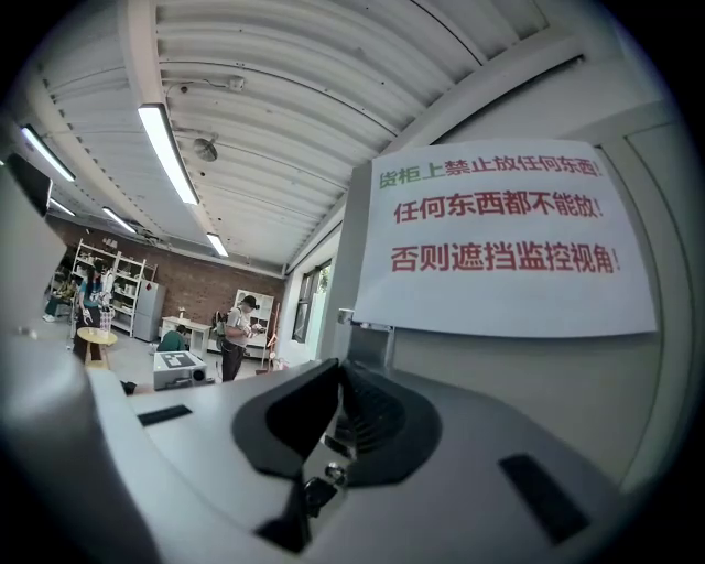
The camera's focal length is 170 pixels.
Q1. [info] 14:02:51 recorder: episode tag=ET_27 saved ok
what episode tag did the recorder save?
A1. ET_27

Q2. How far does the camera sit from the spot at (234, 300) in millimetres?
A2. 3985

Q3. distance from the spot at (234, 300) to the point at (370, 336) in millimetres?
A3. 4964

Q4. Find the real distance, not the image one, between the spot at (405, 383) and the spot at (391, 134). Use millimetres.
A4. 1432

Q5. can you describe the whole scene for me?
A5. it's a fisheye view of a workshop-like room with a ribbed white ceiling, long strip lights and a brick wall at the back. a few people are around on the left, near shelves and tables. up close there are dark gripper fingers and a white paper sign with red and green chinese writing.

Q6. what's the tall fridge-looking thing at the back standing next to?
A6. white shelves

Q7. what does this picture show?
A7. a wide fisheye view of a room with people in the background, a black gripper in front and a paper sign in chinese on the right.

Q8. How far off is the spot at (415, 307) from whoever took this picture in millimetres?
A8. 108

